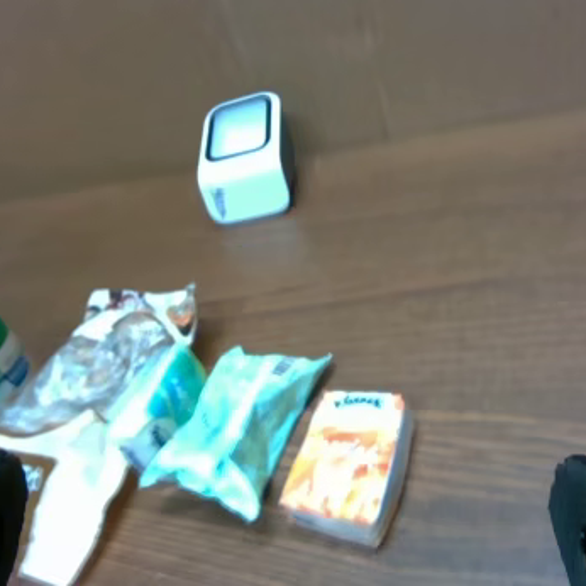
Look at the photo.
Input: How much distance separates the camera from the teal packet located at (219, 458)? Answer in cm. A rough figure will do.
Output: 30 cm
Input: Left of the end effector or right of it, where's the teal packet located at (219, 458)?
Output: left
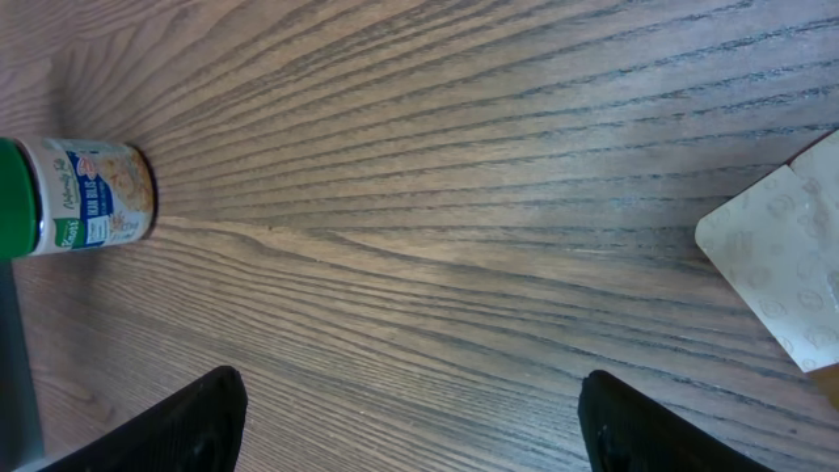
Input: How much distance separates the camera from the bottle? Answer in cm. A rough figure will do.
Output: 23 cm
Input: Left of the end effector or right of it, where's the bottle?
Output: left
